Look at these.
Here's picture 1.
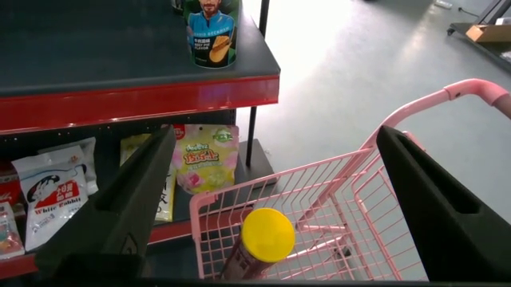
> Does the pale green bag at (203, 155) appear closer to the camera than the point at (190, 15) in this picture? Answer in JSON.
{"value": false}
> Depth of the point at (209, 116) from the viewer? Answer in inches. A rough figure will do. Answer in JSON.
{"value_in": 23}
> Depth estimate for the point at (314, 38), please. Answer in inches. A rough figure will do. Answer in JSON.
{"value_in": 89}
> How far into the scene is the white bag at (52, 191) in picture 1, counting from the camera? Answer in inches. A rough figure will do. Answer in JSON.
{"value_in": 24}
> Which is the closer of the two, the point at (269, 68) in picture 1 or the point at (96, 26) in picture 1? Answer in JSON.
{"value": "point at (269, 68) in picture 1"}
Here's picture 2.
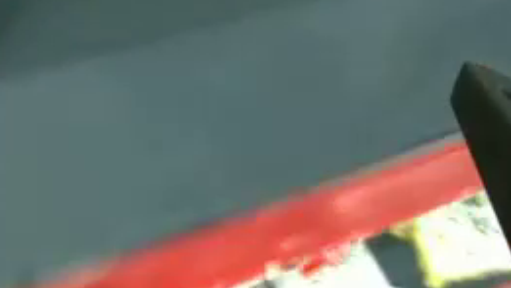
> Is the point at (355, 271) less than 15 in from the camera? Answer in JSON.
{"value": false}
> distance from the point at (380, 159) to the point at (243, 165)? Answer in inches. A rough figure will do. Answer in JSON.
{"value_in": 3}
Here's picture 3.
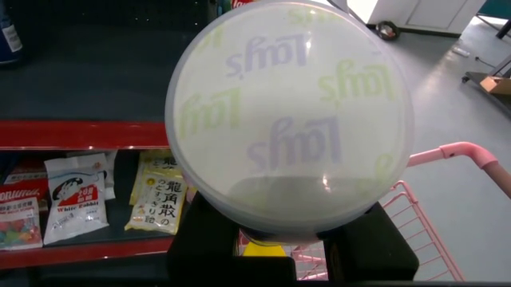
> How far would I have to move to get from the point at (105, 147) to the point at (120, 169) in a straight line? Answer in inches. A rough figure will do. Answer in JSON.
{"value_in": 17}
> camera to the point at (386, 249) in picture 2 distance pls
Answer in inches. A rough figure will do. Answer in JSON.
{"value_in": 32}
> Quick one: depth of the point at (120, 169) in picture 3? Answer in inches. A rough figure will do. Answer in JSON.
{"value_in": 30}
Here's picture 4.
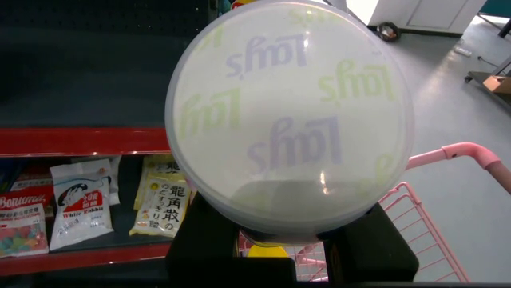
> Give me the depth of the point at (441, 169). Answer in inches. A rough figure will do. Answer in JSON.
{"value_in": 68}
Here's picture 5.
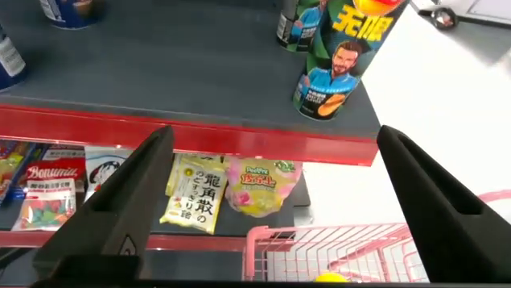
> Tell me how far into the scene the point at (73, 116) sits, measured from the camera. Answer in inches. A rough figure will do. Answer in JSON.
{"value_in": 11}
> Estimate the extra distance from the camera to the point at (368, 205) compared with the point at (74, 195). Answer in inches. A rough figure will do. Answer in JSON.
{"value_in": 30}
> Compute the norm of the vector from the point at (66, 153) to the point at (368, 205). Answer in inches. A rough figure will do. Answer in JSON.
{"value_in": 51}
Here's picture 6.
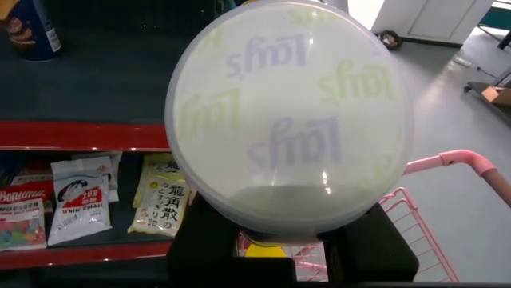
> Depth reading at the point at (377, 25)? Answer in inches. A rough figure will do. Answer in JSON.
{"value_in": 131}
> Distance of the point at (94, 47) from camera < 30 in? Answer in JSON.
{"value": true}
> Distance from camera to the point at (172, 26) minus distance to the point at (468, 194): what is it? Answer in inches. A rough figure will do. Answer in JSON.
{"value_in": -43}
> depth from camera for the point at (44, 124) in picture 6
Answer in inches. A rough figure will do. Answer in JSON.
{"value_in": 14}
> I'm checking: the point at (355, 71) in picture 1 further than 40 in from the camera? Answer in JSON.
{"value": true}
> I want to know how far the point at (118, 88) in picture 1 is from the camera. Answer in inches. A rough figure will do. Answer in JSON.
{"value_in": 12}
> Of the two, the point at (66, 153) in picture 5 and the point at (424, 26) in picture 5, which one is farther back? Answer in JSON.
{"value": "point at (424, 26) in picture 5"}
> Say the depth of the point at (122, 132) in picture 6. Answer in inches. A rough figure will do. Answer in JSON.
{"value_in": 15}
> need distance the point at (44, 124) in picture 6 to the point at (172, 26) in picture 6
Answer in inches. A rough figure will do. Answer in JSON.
{"value_in": 13}
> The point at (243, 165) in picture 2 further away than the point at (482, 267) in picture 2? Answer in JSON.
{"value": false}
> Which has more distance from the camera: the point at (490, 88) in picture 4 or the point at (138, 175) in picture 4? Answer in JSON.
{"value": "point at (490, 88) in picture 4"}
